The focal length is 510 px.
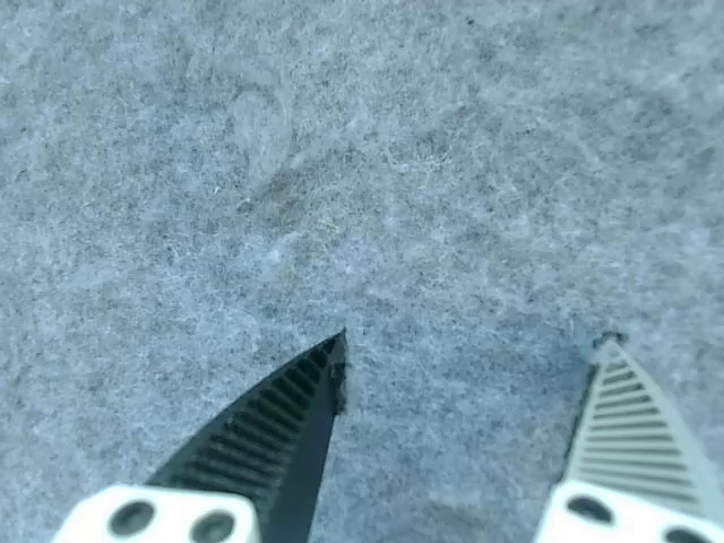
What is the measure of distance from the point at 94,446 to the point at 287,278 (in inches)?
3.38

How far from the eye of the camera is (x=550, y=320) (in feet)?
0.400

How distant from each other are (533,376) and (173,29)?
0.477 ft

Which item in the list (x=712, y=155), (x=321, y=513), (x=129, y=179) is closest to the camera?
(x=712, y=155)

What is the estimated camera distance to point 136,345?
15.9 cm

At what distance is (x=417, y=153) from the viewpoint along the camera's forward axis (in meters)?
0.133

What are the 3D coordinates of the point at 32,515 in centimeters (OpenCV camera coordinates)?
(-10.9, 8.1, 16.8)

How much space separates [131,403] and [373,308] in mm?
84

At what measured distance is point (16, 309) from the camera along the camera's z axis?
175 millimetres

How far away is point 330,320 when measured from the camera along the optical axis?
0.139 metres

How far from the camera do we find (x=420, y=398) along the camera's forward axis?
13.1cm

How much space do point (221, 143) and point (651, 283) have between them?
120 mm

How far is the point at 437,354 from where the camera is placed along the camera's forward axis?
130 mm

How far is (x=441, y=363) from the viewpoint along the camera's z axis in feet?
0.424

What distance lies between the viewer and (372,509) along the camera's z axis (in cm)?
13.4

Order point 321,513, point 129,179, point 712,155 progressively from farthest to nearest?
point 129,179 → point 321,513 → point 712,155

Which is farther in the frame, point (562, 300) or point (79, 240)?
point (79, 240)

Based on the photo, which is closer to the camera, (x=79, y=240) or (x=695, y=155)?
(x=695, y=155)

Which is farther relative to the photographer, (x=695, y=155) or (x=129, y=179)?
(x=129, y=179)

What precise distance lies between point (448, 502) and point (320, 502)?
0.035m

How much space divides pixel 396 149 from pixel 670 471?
94 mm

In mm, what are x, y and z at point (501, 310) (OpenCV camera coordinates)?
(34, 10, 125)

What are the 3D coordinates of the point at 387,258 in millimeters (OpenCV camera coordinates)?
(7, -3, 135)
